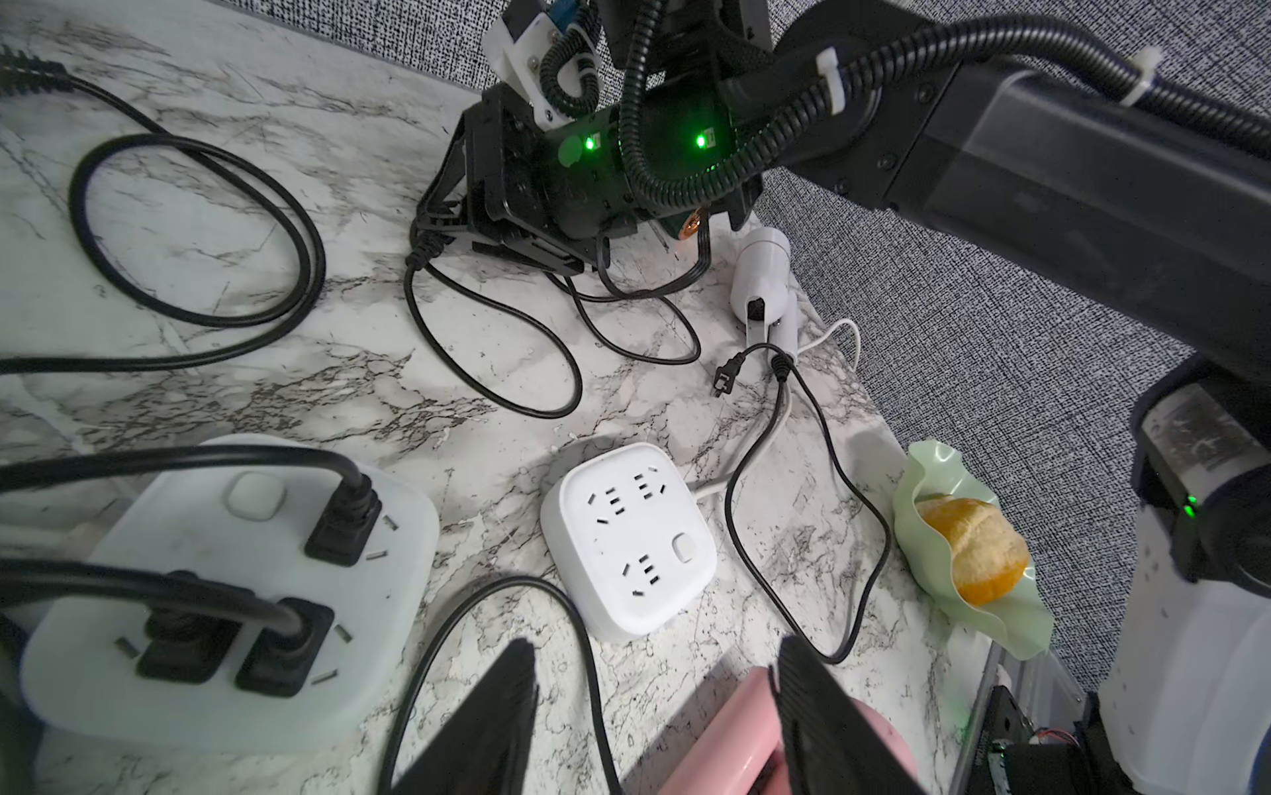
**Give your best guess for how wide the white socket block at column 624, row 528 is.
A. 0.7 in B. 2.1 in C. 1.2 in D. 3.8 in**
D

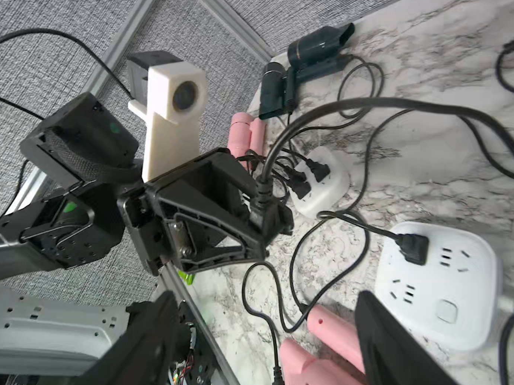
**Give your best guess for how wide the black plug at column 412, row 243 is.
A. 0.2 in B. 0.5 in C. 1.0 in**
C

